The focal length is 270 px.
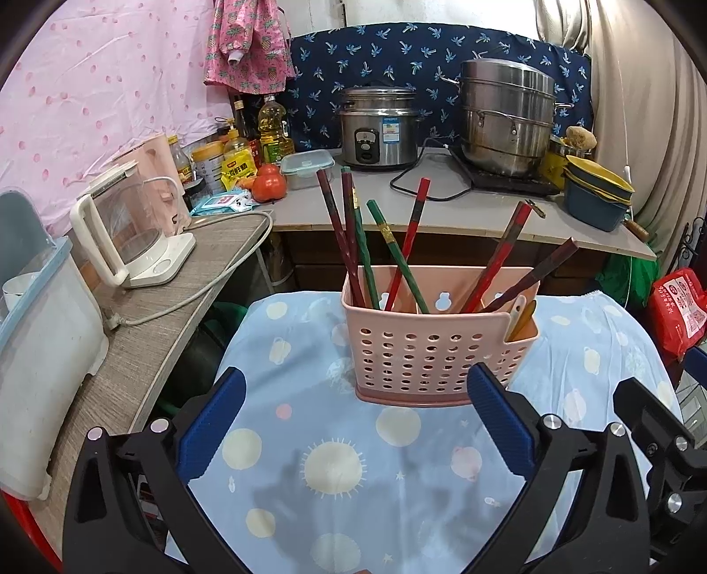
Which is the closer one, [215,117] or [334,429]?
[334,429]

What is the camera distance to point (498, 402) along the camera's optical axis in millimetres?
79

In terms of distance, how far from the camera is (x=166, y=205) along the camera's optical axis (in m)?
0.483

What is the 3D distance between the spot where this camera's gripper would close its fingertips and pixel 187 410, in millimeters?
81

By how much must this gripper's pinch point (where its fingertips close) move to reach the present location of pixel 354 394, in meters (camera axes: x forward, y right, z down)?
(0.171, 0.001, 0.091)

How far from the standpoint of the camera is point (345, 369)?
329 millimetres

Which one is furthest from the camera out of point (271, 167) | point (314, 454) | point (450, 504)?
point (271, 167)

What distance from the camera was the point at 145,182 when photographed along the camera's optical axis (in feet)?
1.305

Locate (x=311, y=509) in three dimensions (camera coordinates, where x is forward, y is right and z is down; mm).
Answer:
(201, -42, 221)

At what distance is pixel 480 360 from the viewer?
8.96 inches

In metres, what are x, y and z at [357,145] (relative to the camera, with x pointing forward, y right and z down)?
(0.702, 0.009, -0.403)

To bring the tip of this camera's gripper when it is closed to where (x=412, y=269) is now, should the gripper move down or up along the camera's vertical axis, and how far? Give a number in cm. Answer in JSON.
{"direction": "up", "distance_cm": 5.1}

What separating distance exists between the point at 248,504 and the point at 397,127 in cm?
84.7

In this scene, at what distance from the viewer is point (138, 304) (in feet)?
1.187

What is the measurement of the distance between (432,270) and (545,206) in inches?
23.06

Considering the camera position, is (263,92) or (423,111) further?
(423,111)

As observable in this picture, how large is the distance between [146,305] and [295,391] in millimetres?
297

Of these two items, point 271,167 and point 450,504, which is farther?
point 271,167

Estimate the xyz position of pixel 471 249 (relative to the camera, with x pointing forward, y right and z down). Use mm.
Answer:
(642, 297, -94)

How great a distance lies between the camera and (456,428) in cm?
25.4

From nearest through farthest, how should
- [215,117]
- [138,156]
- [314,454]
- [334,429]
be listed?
[314,454], [334,429], [138,156], [215,117]

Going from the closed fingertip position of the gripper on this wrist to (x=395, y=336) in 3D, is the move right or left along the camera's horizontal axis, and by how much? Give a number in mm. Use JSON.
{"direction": "right", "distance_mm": 34}

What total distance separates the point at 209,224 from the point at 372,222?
0.370 metres

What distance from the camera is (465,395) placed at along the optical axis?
268mm

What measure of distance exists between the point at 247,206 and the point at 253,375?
44.8 cm

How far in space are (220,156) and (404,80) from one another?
68.3 cm

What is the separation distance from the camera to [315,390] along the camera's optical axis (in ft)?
1.013
